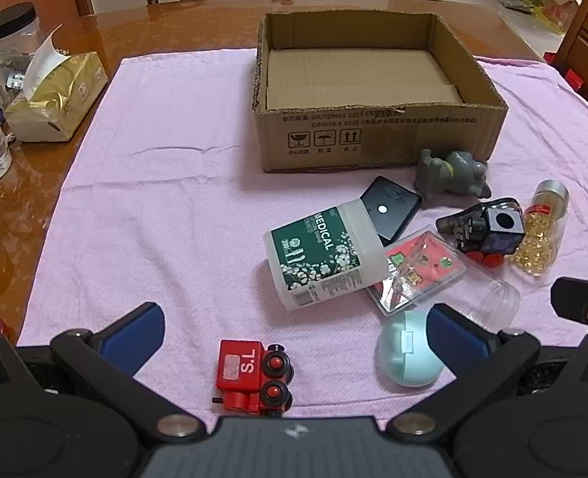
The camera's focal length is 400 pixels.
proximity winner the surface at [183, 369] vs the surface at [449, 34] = surface at [183, 369]
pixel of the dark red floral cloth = Dark red floral cloth not found.
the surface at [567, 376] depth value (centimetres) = 7
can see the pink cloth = Yes.
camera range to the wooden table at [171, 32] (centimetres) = 59
